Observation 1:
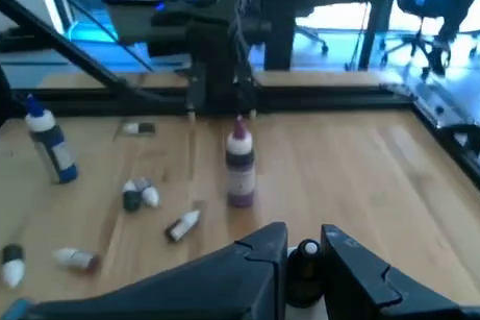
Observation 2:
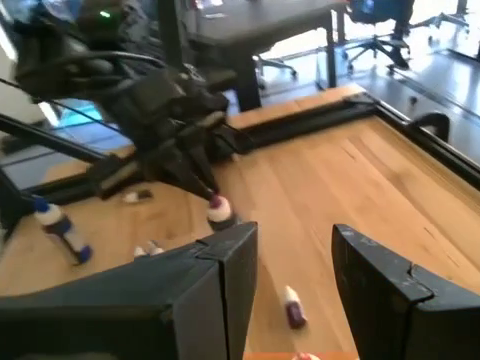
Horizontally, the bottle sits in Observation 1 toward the left.
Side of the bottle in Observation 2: left.
